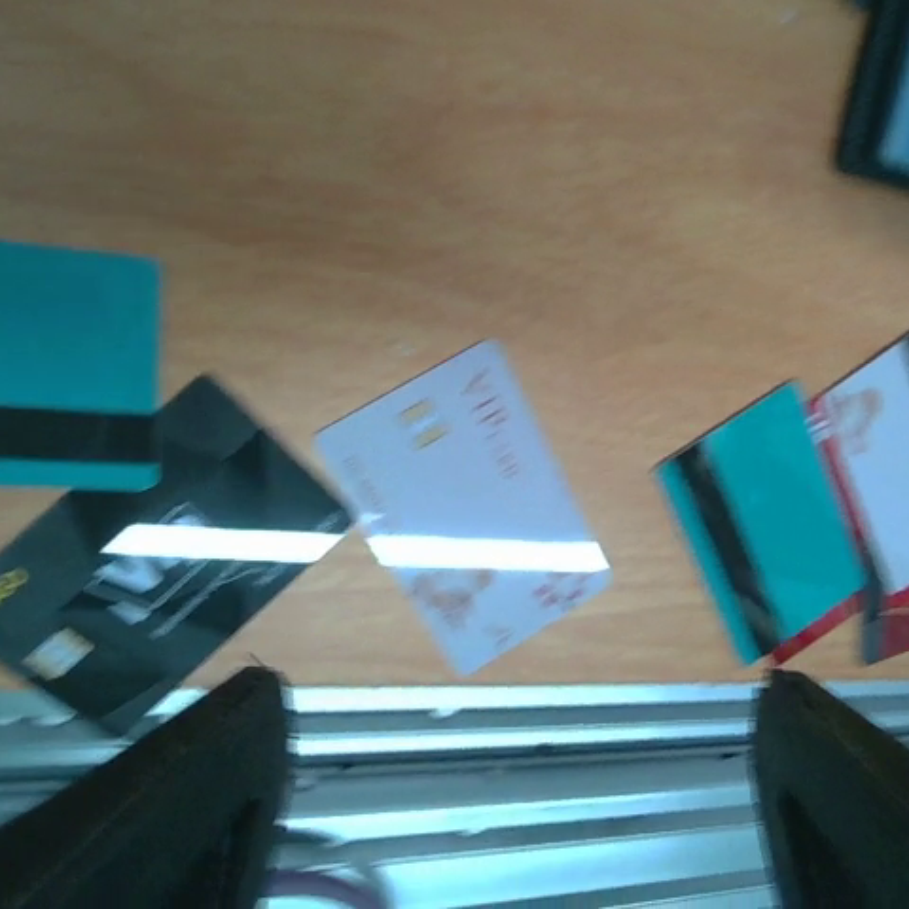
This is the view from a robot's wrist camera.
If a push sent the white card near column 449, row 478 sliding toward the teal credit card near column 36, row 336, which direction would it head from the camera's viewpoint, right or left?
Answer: left
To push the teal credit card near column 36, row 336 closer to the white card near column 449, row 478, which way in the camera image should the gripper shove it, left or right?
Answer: right
